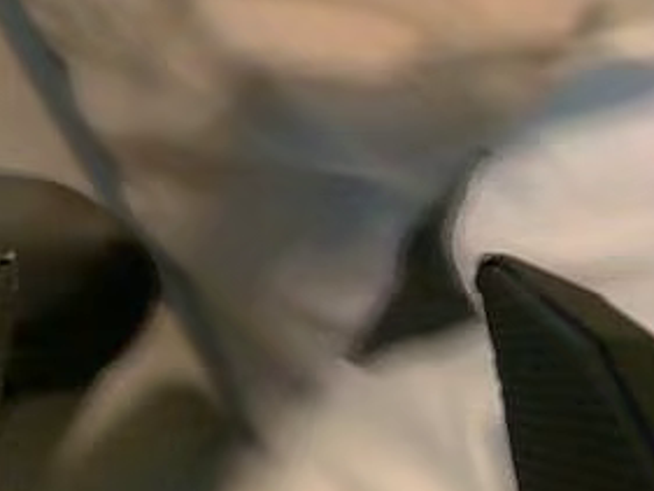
The depth of the spot at pixel column 603, row 364 is 4 inches.
As far as I can tell, the spot at pixel column 289, row 478 is 8 inches from the camera.
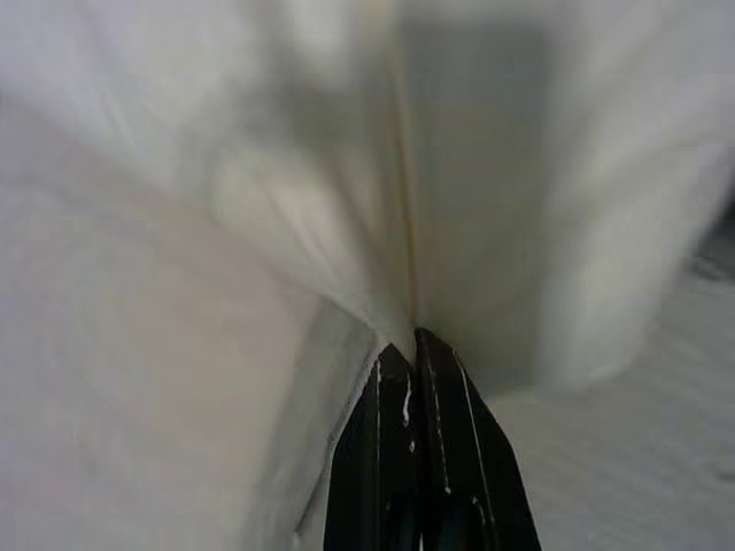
The depth of the spot at pixel column 99, row 220 is 10 inches.
As far as I can tell, the spot at pixel column 55, row 436 is 12 inches from the camera.
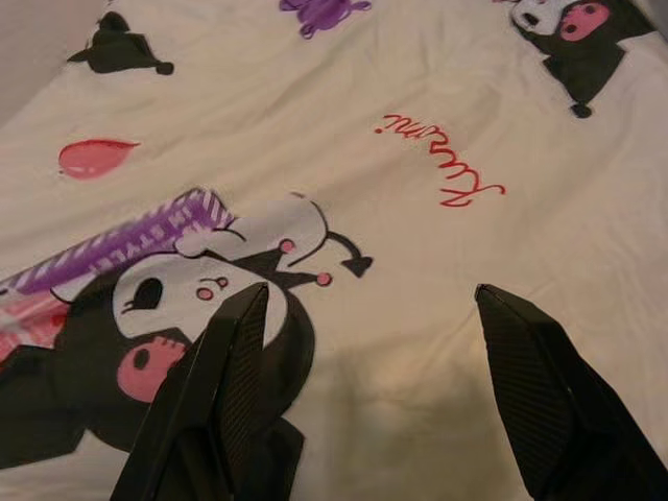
The depth of the spot at pixel column 526, row 457 is 3 inches.
As far as I can tell, the spot at pixel column 464, row 268 is 11 inches from the camera.
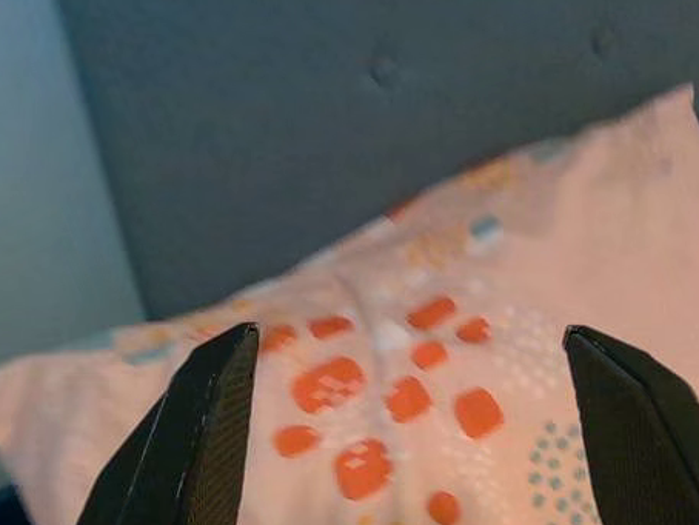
The depth of the spot at pixel column 39, row 130 is 20 inches.
As far as I can tell, the spot at pixel column 291, row 174 is 20 inches from the camera.
